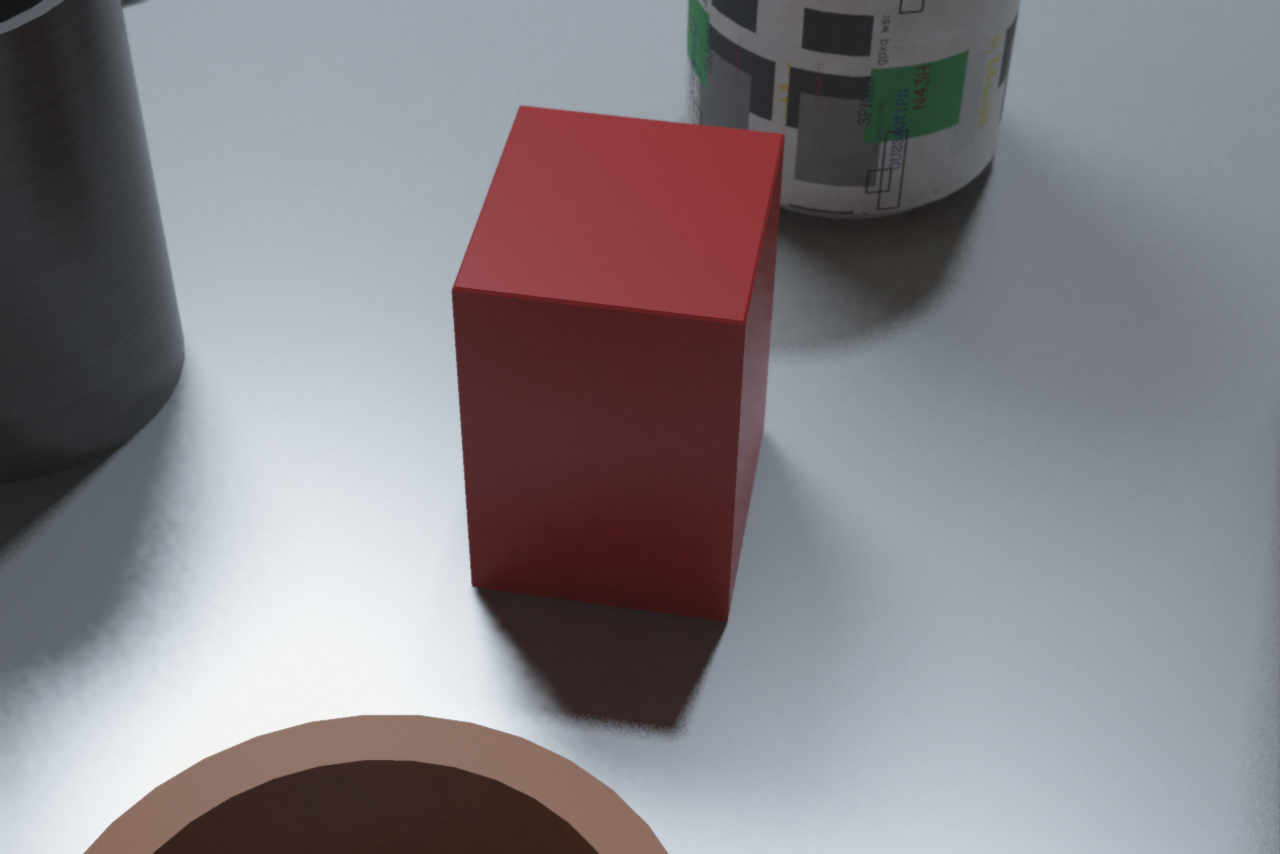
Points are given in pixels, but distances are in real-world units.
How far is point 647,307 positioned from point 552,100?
181 millimetres

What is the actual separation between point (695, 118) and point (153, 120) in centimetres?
13.1

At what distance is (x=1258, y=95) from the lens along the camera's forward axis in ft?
1.680

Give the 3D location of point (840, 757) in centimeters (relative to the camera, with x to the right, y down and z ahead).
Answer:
(3.5, 5.8, 36.5)

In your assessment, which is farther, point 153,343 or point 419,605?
point 153,343

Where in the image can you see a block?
[617,358]

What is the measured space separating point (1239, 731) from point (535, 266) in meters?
0.149

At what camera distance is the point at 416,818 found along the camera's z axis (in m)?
0.314

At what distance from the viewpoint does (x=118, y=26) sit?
0.379 meters

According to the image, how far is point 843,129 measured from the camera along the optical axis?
451 mm

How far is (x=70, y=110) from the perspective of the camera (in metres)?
0.368

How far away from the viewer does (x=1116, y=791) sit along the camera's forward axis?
360 millimetres

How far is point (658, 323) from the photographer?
0.339 metres

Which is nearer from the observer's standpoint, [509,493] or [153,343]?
[509,493]

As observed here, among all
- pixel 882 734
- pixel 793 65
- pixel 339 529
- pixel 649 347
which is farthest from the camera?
pixel 793 65

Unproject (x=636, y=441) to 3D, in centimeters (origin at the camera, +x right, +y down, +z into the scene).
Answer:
(-0.1, 0.2, 35.8)

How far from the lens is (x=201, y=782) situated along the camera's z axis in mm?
301

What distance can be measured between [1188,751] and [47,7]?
0.772 feet
